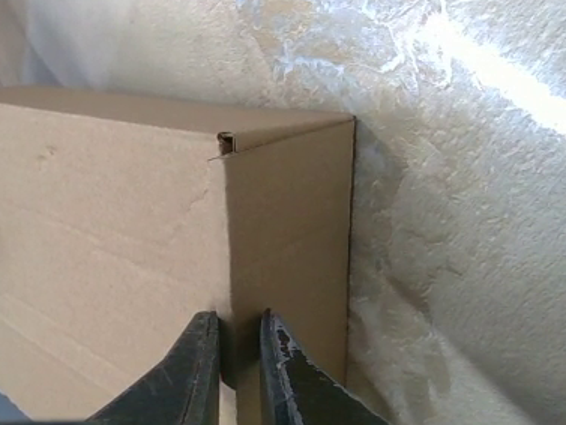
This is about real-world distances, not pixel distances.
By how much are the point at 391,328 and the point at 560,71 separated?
0.080 meters

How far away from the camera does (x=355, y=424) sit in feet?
0.256

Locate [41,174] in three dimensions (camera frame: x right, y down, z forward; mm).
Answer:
(-77, -12, 184)

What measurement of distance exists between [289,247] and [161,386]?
64mm

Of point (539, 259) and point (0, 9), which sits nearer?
point (539, 259)

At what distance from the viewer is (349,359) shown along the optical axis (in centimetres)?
18.4

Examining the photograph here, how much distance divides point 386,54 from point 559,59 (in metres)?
0.043

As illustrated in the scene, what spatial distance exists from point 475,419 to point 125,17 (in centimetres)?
20.6

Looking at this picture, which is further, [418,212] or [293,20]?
[293,20]

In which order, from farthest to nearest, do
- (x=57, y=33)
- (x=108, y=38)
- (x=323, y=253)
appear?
(x=57, y=33) → (x=108, y=38) → (x=323, y=253)

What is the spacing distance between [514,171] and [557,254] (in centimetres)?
2.0

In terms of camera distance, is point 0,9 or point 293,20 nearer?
point 293,20

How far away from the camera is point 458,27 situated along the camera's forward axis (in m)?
0.136

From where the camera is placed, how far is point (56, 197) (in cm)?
18.0

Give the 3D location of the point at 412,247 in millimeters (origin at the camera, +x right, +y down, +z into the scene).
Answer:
(34, 9, 156)

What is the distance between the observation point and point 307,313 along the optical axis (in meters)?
0.161

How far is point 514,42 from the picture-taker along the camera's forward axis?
4.98 inches

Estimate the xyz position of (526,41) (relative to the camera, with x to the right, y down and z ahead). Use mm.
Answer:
(49, -35, 125)

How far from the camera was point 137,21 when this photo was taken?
245mm

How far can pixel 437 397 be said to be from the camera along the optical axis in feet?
0.521

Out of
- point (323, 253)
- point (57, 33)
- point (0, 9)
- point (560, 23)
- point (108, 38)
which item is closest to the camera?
point (560, 23)

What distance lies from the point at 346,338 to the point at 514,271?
0.204 ft

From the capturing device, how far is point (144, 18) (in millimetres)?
239
